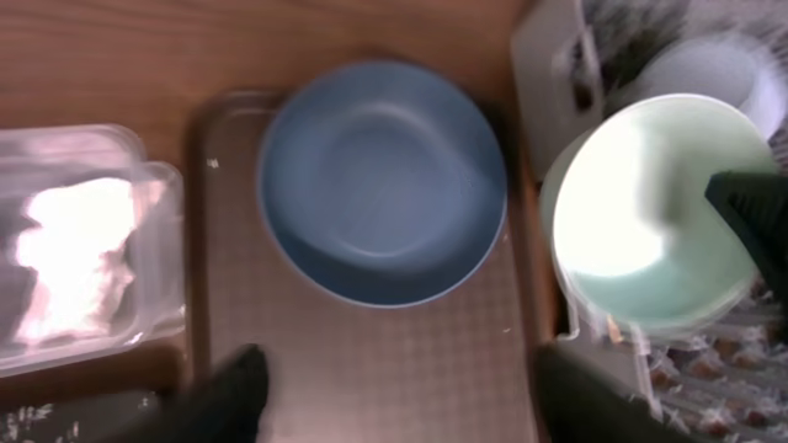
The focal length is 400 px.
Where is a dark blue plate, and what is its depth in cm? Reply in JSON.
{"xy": [382, 174], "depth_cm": 36.6}
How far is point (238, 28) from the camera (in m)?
0.36
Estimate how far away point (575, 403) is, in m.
0.07
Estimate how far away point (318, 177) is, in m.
0.35
